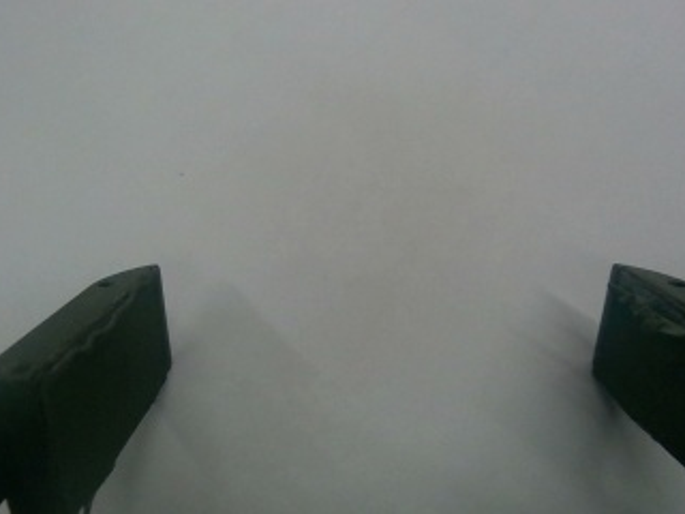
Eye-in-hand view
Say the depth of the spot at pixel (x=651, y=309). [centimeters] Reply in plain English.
The distance between the lens and the spot at pixel (x=651, y=309) is 7.4cm.
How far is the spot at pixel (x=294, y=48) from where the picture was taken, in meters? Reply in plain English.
The range from the camera to the spot at pixel (x=294, y=48) is 0.139m.
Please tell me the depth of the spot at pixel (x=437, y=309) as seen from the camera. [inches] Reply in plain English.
The camera sees the spot at pixel (x=437, y=309) at a depth of 4.1in.
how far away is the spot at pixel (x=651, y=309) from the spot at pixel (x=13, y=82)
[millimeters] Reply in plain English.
The spot at pixel (x=13, y=82) and the spot at pixel (x=651, y=309) are 167mm apart.
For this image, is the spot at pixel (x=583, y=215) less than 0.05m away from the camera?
No
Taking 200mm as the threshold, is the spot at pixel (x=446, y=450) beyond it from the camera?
No
